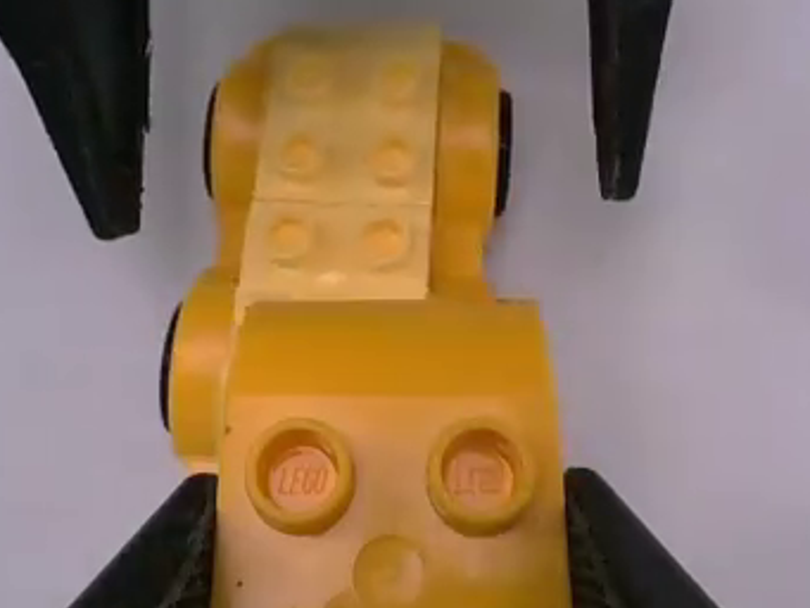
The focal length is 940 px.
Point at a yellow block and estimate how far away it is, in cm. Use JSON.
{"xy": [390, 571], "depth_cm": 8.1}
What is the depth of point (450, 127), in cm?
16.8
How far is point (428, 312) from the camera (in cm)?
9.8
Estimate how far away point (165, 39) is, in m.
0.23
